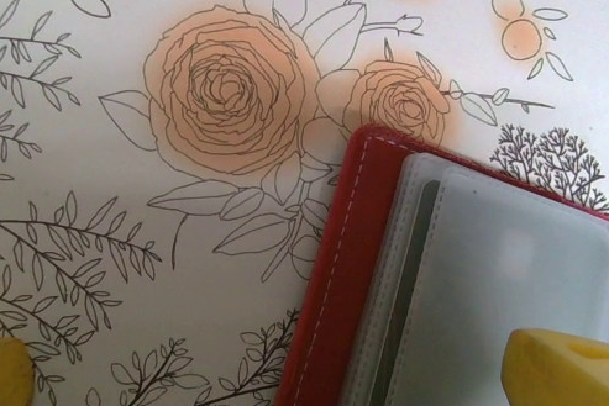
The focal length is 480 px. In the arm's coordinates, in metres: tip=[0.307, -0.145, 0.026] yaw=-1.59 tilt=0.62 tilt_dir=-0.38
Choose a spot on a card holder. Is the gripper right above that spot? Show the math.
Card holder: at (323, 314)
Going straight down, the gripper lands at: (253, 341)
Offset right in the picture ≈ 0.016 m
Offset up in the picture ≈ 0.005 m
Picture right, in the arm's axes = (cos(yaw), sin(yaw)) = (cos(-1.59), sin(-1.59)) = (-0.019, -1.000)
Picture up, in the arm's axes = (-sin(yaw), cos(yaw)) = (1.000, -0.019)
Move = offset right × picture right + offset up × picture up = 0.016 × (-0.019, -1.000) + 0.005 × (1.000, -0.019) = (0.005, -0.016) m
New position = tip + move = (0.307, -0.145) + (0.005, -0.016) = (0.312, -0.161) m
Distance to move = √(0.005² + (-0.016)²) = 0.017 m
Lined up (within 0.02 m)? 0.017 < 0.02, so yes
